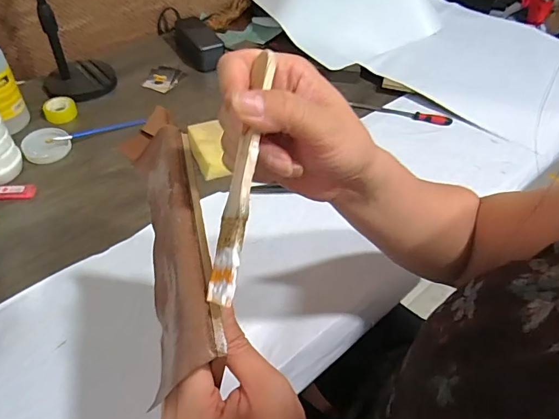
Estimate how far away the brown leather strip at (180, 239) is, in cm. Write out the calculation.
Edges: (157, 106), (186, 378)
True size across the view: about 18.7 cm
Size in the image = sqrt((186 - 157)^2 + (378 - 106)^2) = 274 px
Focal length: about 420 px
Depth = focal length * true size / size in the image = 420 * 18.7 / 274 = 28.7 cm
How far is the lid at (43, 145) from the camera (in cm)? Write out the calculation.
Edges: (19, 146), (72, 146)
True size across the view: about 8.2 cm
Size in the image = 72 - 19 = 53 px
Depth = focal length * true size / size in the image = 420 * 8.2 / 53 = 65.0 cm
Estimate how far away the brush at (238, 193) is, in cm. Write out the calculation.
Edges: (265, 49), (218, 306)
True size across the view: about 14.1 cm
Size in the image = sqrt((265 - 218)^2 + (306 - 49)^2) = 261 px
Depth = focal length * true size / size in the image = 420 * 14.1 / 261 = 22.7 cm
